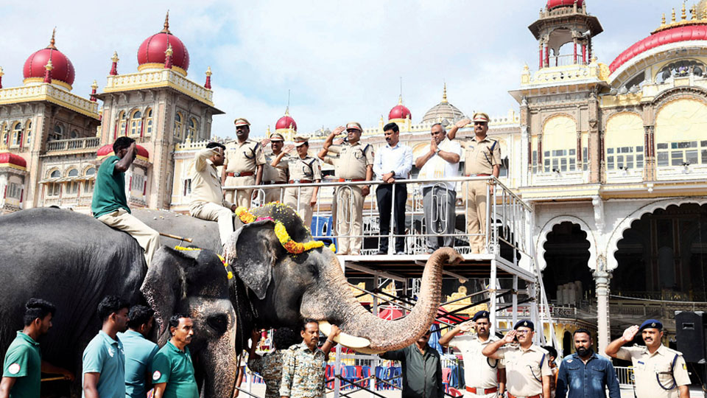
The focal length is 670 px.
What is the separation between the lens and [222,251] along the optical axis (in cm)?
581

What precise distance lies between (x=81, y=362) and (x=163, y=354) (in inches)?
28.6

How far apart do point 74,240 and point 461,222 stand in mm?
22545

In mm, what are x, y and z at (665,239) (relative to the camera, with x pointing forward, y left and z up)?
(26938, -12554, -1616)

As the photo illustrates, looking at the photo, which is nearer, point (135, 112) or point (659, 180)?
point (659, 180)

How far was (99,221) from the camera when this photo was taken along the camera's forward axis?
205 inches

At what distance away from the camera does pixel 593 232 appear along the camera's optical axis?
76.0 ft

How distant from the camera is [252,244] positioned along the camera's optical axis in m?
5.63

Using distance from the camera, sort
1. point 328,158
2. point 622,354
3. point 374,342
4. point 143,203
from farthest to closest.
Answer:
1. point 143,203
2. point 328,158
3. point 622,354
4. point 374,342

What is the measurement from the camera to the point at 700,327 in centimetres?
660

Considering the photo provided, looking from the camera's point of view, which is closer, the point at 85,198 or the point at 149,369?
the point at 149,369

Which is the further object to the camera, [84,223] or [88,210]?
[88,210]

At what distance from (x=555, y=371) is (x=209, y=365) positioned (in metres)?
4.08

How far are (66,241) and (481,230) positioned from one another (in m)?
4.74

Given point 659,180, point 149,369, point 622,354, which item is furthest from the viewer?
point 659,180

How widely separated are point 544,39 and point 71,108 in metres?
25.8

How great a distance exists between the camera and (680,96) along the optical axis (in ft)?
74.9

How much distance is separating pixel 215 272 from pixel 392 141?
354 cm

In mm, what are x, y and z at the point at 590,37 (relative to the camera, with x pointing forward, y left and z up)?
(25062, -8867, 6054)

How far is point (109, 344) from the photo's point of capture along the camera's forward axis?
13.1 ft

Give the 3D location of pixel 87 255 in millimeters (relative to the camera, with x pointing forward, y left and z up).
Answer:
(4781, 1902, -403)

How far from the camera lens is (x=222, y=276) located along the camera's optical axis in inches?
203

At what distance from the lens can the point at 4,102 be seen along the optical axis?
36094 millimetres
